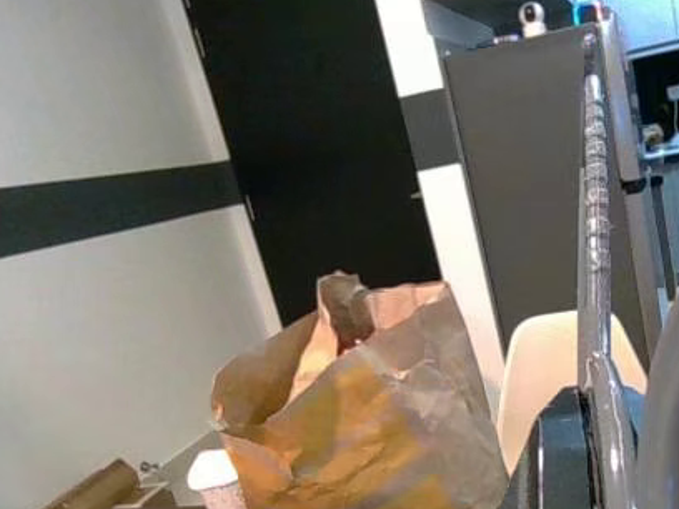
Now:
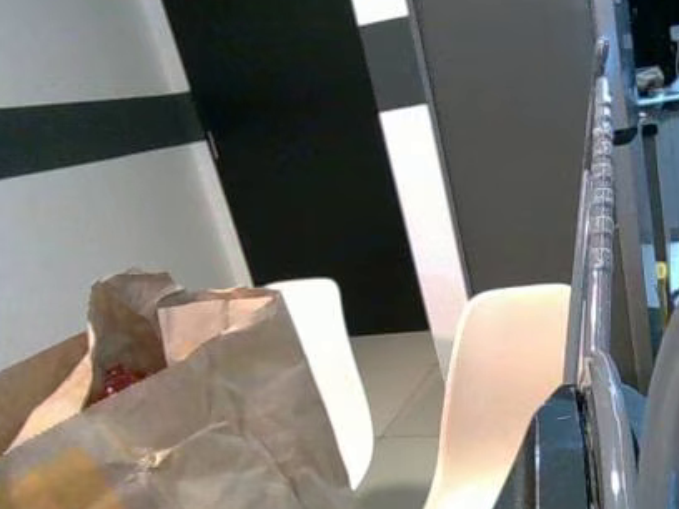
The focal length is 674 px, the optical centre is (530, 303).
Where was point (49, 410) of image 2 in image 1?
[314, 356]
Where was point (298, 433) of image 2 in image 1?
[468, 374]
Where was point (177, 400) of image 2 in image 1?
[406, 341]
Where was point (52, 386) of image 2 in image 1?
[298, 348]
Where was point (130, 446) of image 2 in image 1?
[388, 366]
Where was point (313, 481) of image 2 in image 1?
[477, 408]
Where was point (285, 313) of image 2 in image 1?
[453, 295]
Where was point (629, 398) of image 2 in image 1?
on the gripper
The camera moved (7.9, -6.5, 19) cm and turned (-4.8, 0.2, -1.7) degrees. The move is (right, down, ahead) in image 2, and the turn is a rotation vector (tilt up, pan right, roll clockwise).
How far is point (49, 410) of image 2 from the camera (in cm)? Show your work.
Same point in image 1: (314, 356)
Lens distortion: small
Corrected for the turn = (314, 356) rotated by (4.8, -0.2, 1.7) degrees = (311, 293)
Parallax in x = 311 - 49 = 262 px
Pixels from centre = 311 - 530 = -219 px
Depth = (focal length * move right - pixels from centre * move ahead) / parallax = (674 * 7.9 - (-219) * 19) / 262 = (5324.6 - (-4161)) / 262 = 9485.6 / 262 = 36.2 cm
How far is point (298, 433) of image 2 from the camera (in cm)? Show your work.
Same point in image 1: (468, 374)
Lens distortion: small
Corrected for the turn = (468, 374) rotated by (4.8, -0.2, 1.7) degrees = (465, 315)
Parallax in x = 465 - 298 = 167 px
Pixels from centre = 465 - 530 = -65 px
Depth = (focal length * move right - pixels from centre * move ahead) / parallax = (674 * 7.9 - (-65) * 19) / 167 = (5324.6 - (-1235)) / 167 = 6559.6 / 167 = 39.3 cm
